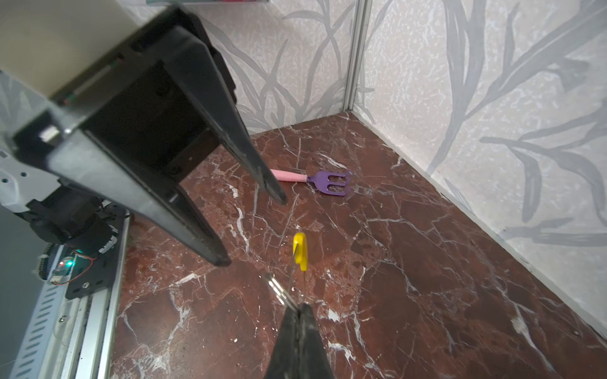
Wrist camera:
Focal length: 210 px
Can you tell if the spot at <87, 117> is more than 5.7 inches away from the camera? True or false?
false
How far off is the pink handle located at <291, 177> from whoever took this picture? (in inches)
roughly 21.4 inches
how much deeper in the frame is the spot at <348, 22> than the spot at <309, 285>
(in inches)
roughly 10.5 inches
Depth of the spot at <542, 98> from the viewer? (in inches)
roughly 13.9 inches
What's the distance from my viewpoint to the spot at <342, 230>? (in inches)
roughly 18.1 inches
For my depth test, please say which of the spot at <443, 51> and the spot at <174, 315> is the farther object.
the spot at <443, 51>
